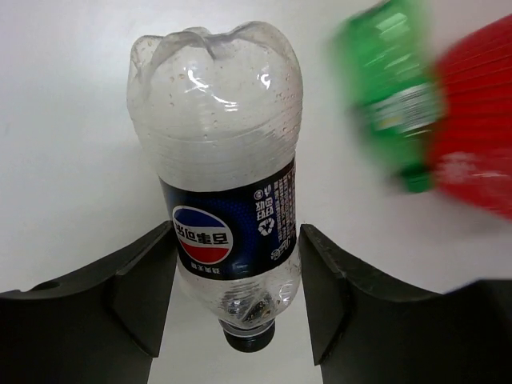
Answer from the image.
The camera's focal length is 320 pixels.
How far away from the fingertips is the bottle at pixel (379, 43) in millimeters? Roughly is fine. About 213 mm.
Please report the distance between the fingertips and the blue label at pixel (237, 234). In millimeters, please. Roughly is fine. About 29 mm.
